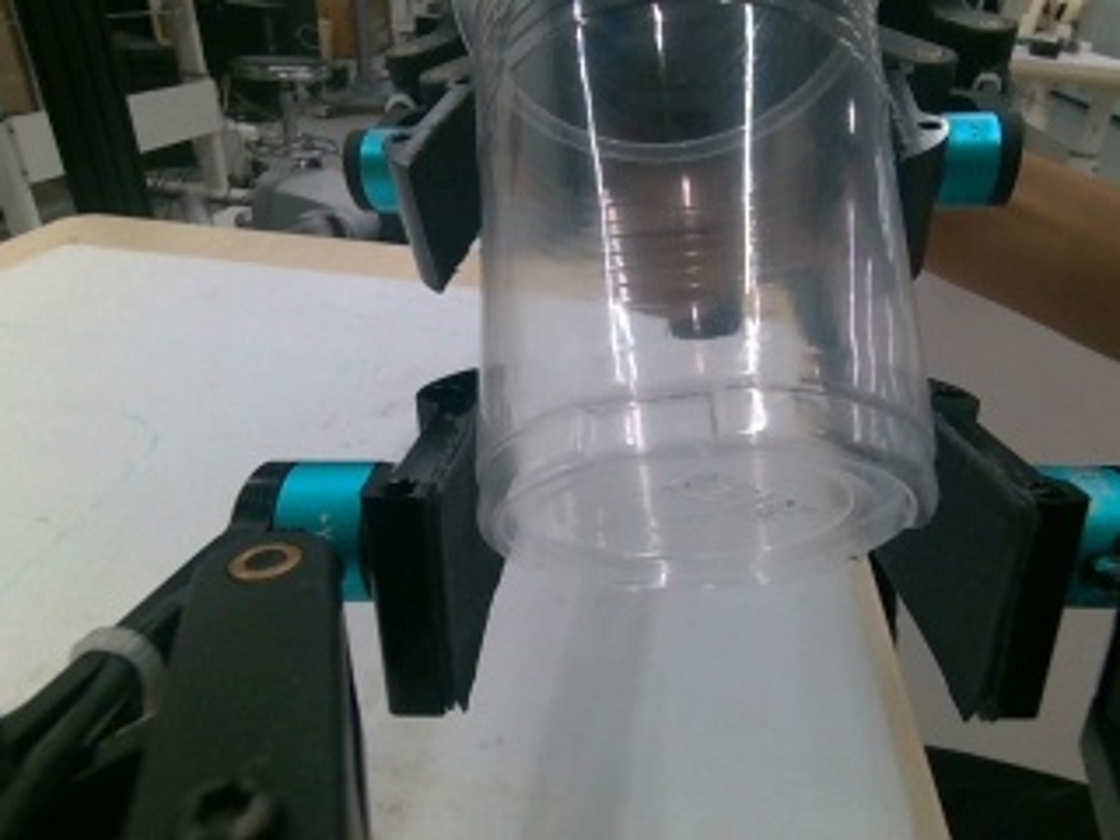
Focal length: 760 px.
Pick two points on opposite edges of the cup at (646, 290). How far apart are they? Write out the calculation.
Physical span ~ 4.8 cm
Endpoints: (485, 297), (909, 280)
Span in pixels = sqrt((909 - 485)**2 + (297 - 280)**2) = 424 px
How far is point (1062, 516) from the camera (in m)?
0.08
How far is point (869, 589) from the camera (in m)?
0.30
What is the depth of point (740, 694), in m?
0.25
